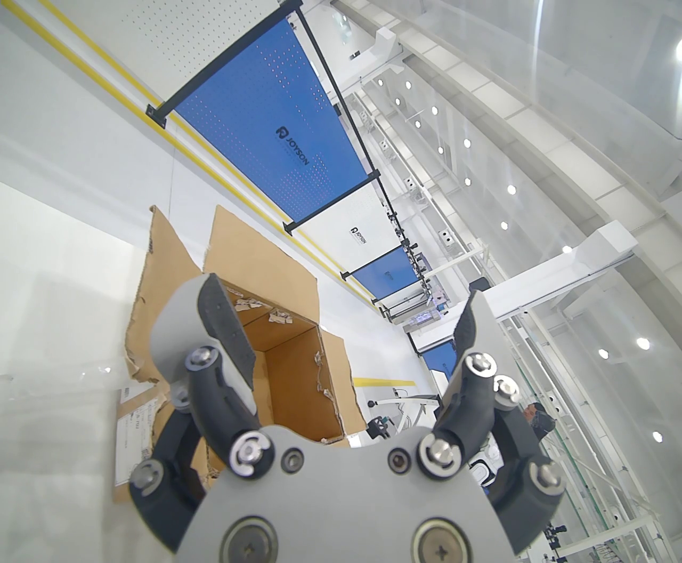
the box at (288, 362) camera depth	1.9 ft
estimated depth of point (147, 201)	4.1 ft
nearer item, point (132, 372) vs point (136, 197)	point (132, 372)
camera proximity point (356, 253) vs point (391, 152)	point (356, 253)
